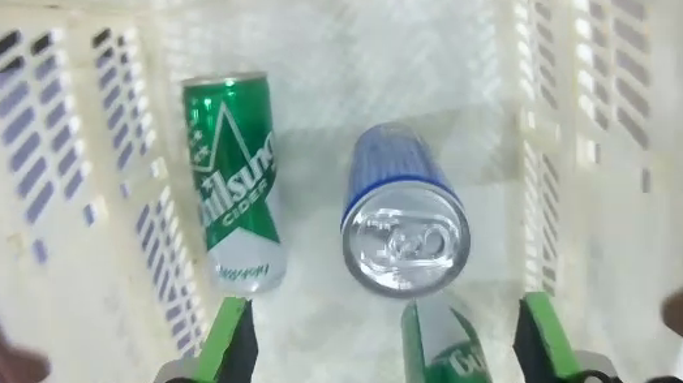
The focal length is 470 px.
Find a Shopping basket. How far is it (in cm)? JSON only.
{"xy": [74, 119], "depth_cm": 19.7}
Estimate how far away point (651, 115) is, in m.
0.14
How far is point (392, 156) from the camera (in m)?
0.21
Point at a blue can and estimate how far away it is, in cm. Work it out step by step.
Pixel: (403, 207)
Edges: (344, 211), (463, 211)
Apparent size = 463 − 344 = 119 px
Real size ≈ 4.6 cm
Depth = focal length × real size / apparent size = 470 × 4.6 / 119 = 18.2 cm
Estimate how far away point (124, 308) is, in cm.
22.0
